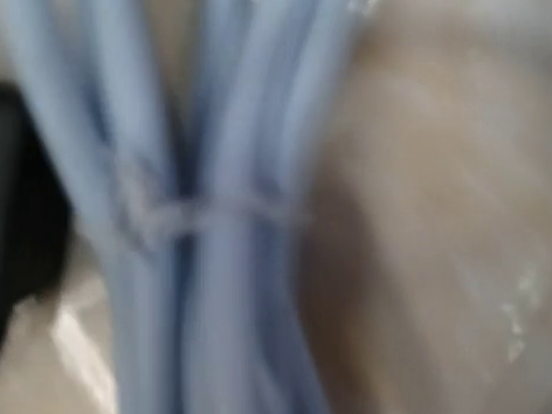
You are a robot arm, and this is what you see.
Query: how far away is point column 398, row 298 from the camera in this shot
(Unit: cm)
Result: 10.4 cm.
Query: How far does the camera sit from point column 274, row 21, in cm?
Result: 8.9 cm.
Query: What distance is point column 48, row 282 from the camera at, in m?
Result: 0.099 m.
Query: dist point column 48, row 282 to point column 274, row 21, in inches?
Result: 2.3 in.
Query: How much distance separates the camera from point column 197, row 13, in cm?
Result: 9.9 cm.
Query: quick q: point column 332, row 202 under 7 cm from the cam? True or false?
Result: False.
